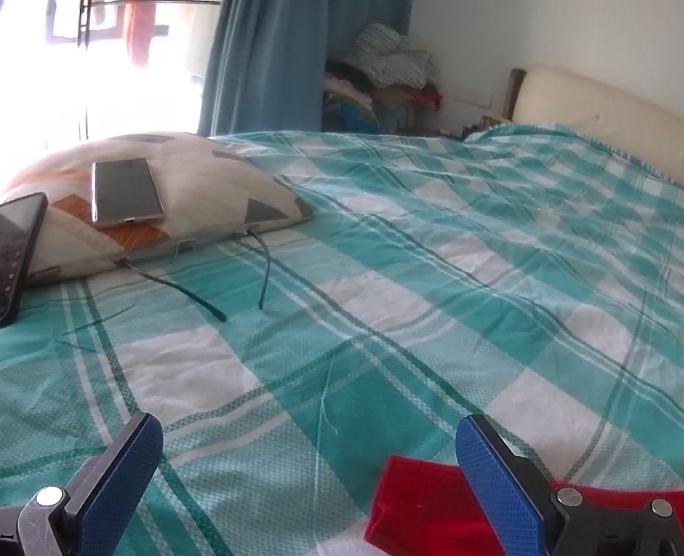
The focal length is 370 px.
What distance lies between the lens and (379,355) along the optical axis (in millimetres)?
255

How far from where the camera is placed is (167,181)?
399 millimetres

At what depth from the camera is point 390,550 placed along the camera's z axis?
13.3 cm

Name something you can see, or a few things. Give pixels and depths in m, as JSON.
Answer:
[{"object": "phone", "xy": [127, 191], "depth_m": 0.360}, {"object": "patterned pillow", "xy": [166, 194], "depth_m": 0.377}]

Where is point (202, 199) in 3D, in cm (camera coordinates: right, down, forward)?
(-15.1, -8.9, 38.6)

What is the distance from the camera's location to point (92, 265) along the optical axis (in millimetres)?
295

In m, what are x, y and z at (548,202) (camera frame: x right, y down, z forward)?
(0.505, -0.193, 0.804)

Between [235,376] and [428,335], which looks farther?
[428,335]

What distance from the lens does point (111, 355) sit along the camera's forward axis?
208 millimetres

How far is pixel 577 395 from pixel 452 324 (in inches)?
4.79

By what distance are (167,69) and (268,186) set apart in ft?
6.095

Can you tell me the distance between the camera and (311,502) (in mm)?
159

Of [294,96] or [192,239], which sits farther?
[294,96]

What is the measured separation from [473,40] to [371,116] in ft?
2.523

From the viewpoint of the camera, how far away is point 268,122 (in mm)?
1538

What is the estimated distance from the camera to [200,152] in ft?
1.579

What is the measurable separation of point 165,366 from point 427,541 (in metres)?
0.182

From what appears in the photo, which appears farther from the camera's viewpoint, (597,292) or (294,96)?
(294,96)
